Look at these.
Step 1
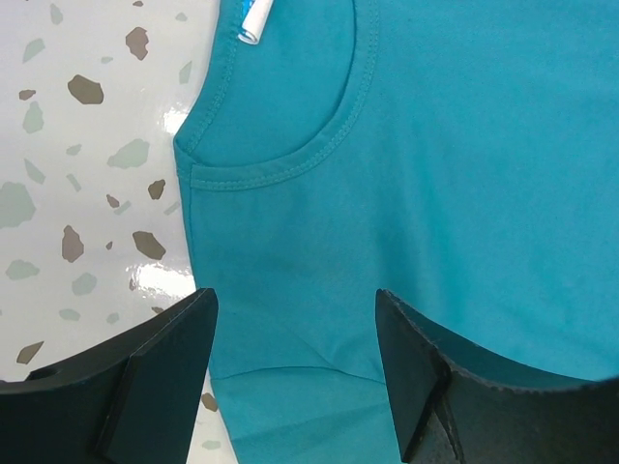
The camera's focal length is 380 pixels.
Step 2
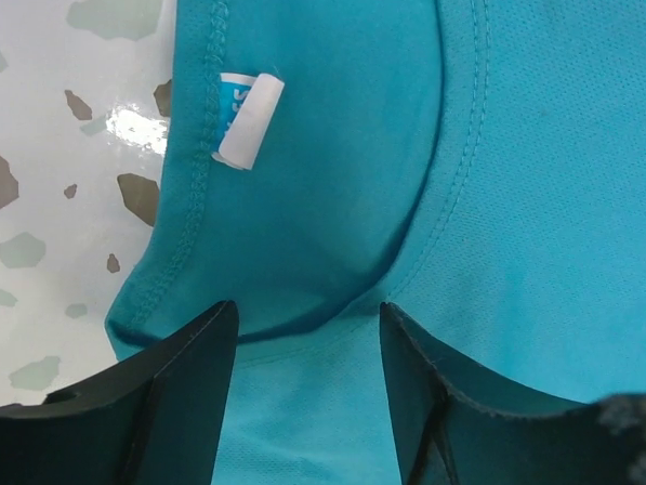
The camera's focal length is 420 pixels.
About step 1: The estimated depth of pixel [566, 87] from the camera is twenty-five centimetres.
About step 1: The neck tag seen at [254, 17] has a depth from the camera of twenty centimetres.
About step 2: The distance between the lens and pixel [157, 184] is thirteen centimetres.
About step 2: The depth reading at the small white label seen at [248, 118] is twelve centimetres.
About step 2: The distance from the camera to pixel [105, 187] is thirteen centimetres.
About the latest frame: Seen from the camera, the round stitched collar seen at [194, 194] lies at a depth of thirteen centimetres.
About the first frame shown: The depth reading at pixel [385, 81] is twenty-three centimetres.
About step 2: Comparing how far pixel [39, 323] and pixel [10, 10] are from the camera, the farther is pixel [39, 323].
